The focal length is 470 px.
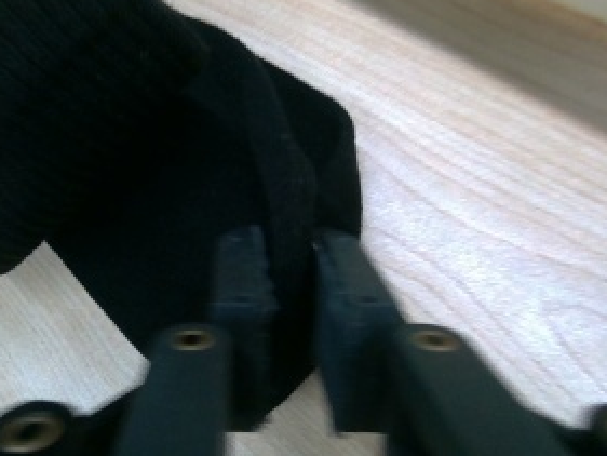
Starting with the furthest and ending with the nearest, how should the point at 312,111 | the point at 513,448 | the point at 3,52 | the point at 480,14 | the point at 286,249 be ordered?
1. the point at 480,14
2. the point at 312,111
3. the point at 286,249
4. the point at 3,52
5. the point at 513,448

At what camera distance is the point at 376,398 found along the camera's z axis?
0.071m

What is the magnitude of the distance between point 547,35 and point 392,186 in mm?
56

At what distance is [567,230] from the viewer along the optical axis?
11.9 centimetres

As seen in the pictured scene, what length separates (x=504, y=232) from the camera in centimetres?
12.1

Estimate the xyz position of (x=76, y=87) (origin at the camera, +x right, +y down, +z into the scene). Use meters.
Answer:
(-0.040, -0.025, 0.078)

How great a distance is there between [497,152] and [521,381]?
5.6cm

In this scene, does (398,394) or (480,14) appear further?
(480,14)

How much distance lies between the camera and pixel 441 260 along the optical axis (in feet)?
0.399

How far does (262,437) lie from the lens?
0.117 m

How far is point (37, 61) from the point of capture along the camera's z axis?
7.3 cm

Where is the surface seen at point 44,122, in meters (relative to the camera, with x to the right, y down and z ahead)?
(-0.046, -0.019, 0.078)

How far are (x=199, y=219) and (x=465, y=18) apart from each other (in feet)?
0.302

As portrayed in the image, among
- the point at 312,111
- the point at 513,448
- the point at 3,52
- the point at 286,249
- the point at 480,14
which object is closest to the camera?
the point at 513,448

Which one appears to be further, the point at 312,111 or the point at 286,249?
the point at 312,111

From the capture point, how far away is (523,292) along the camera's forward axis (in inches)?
4.62

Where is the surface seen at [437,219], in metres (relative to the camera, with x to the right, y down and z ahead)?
(0.033, -0.002, 0.124)

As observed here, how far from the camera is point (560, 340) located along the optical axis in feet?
0.375

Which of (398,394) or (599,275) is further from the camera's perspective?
(599,275)

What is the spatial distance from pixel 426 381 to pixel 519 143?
0.287 feet

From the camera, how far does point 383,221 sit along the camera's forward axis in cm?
12.6

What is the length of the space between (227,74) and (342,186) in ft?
0.123

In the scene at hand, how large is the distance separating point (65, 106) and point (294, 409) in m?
0.087
